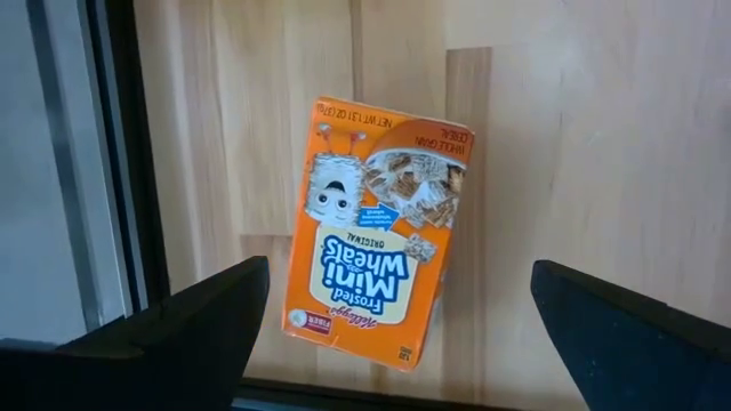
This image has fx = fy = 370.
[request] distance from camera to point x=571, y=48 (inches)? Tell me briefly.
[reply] The distance between the lens and point x=571, y=48 is 6.9 inches.
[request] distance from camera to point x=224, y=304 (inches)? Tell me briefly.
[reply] The distance between the lens and point x=224, y=304 is 3.2 inches.
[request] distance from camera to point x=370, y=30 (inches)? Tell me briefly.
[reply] The distance between the lens and point x=370, y=30 is 7.6 inches.
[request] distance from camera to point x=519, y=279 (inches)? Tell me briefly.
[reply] The distance between the lens and point x=519, y=279 is 8.0 inches.
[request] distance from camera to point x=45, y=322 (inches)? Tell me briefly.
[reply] The distance between the lens and point x=45, y=322 is 11.0 inches.
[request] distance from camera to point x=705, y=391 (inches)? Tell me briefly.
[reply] The distance between the lens and point x=705, y=391 is 2.3 inches.
